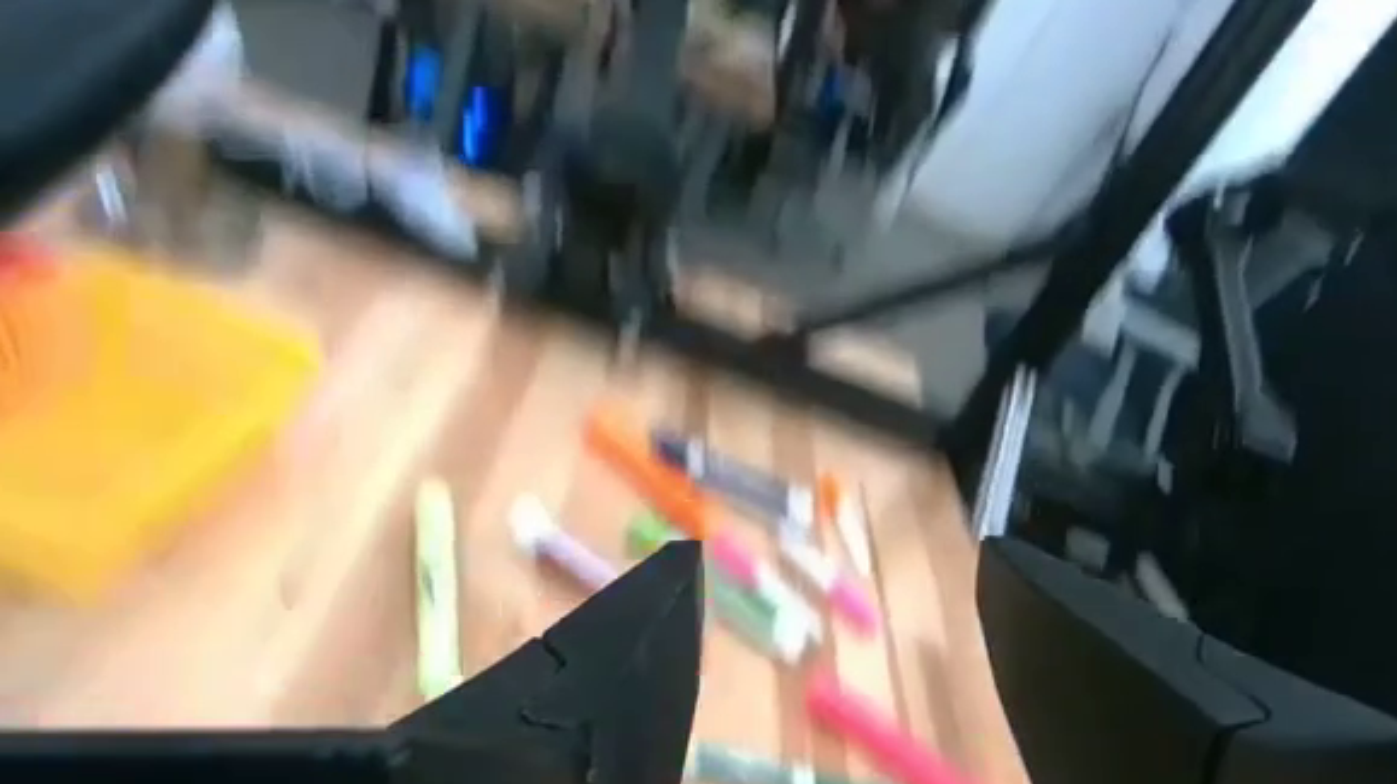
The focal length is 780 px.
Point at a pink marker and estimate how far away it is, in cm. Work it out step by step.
Pixel: (823, 570)
Opposite edges: (782, 529), (874, 625)
Size in the image = sqrt((874 - 782)^2 + (625 - 529)^2) = 133 px
Actual size ≈ 8.8 cm
Depth = focal length * actual size / size in the image = 780 * 8.8 / 133 = 51.6 cm
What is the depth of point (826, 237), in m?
3.719
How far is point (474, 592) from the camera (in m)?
0.386
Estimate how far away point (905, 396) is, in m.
0.750
